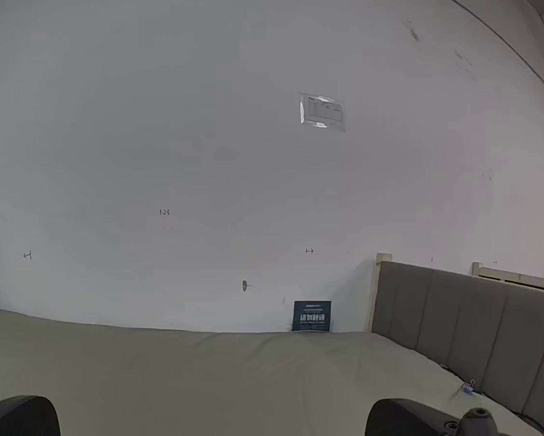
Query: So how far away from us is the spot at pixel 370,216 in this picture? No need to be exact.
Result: 125 cm
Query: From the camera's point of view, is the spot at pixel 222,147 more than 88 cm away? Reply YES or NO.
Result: YES
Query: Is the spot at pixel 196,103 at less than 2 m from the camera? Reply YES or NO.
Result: YES
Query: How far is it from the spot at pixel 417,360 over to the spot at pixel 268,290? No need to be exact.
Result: 64 cm
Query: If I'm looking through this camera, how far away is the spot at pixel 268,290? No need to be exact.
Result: 110 cm
